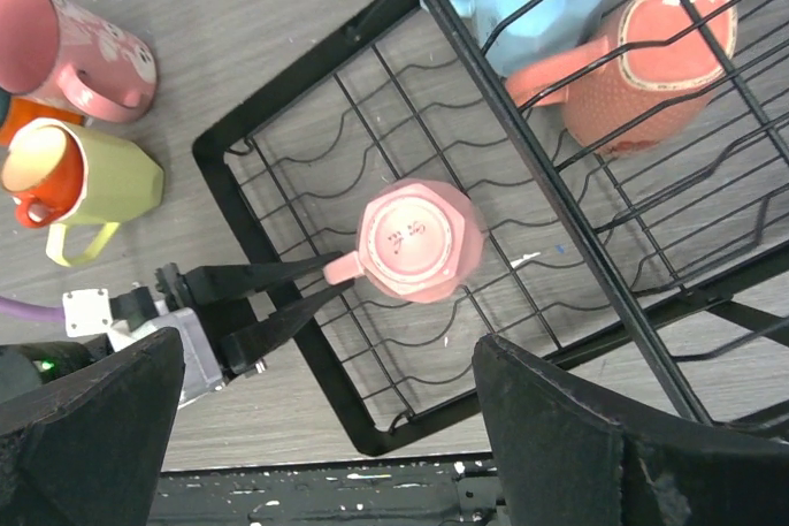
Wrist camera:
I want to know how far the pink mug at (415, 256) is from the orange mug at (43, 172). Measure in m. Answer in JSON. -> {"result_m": 0.30}
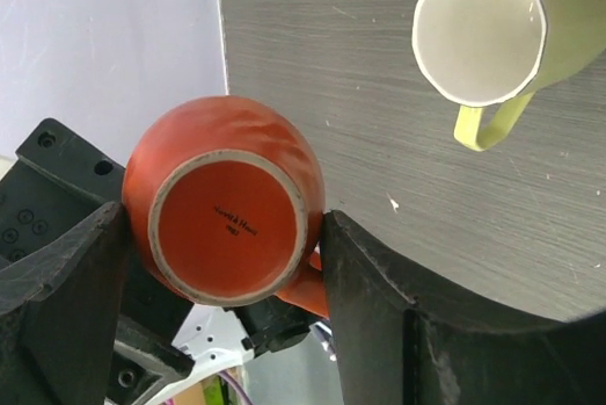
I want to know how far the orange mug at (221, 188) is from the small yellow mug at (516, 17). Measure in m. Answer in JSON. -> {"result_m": 0.28}
